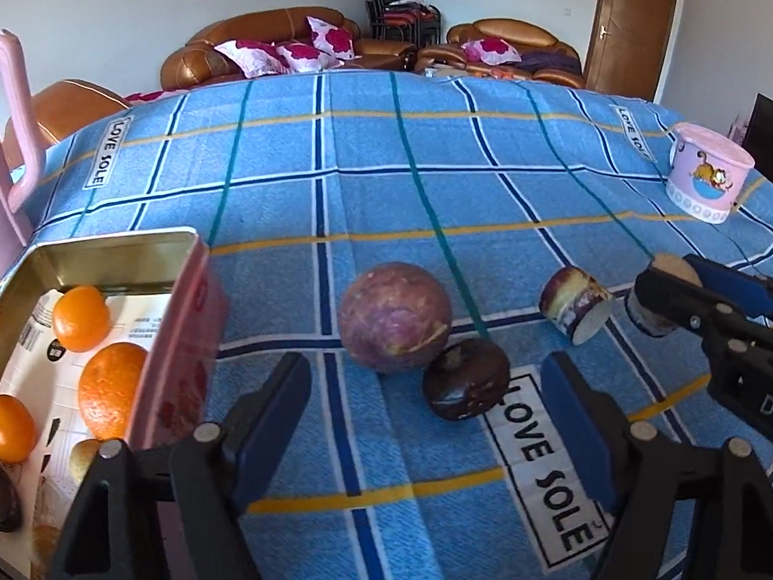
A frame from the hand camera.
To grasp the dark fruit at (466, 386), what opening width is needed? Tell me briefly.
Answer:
Edge to edge, the dark fruit at (466, 386) spans 3.6 cm.
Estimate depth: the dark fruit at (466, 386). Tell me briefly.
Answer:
In camera coordinates, the dark fruit at (466, 386) has a depth of 13.3 cm.
